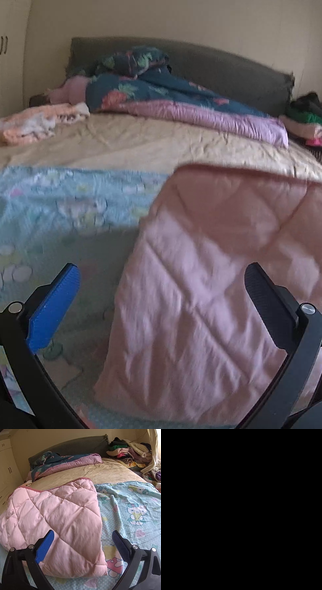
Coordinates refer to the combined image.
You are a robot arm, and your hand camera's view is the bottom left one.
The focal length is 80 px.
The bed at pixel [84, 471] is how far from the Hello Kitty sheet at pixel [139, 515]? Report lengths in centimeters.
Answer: 66.9 cm
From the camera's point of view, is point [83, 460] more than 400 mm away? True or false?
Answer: true
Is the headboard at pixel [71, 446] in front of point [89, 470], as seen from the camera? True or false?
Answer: false
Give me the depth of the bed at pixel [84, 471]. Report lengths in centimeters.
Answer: 70.4 cm
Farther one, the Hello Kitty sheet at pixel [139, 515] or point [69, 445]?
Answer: point [69, 445]
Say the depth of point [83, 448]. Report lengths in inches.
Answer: 51.0 in
